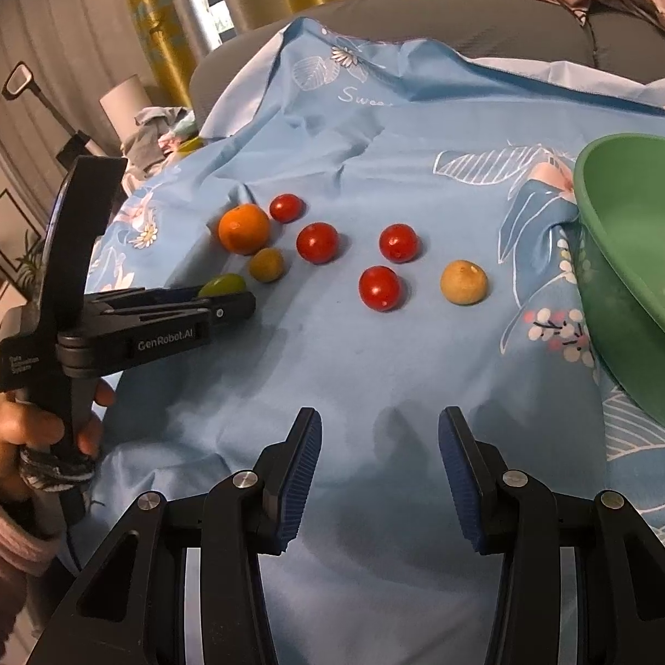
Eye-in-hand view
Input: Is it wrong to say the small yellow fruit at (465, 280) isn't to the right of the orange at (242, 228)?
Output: yes
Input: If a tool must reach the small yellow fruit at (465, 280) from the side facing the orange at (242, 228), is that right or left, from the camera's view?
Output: left
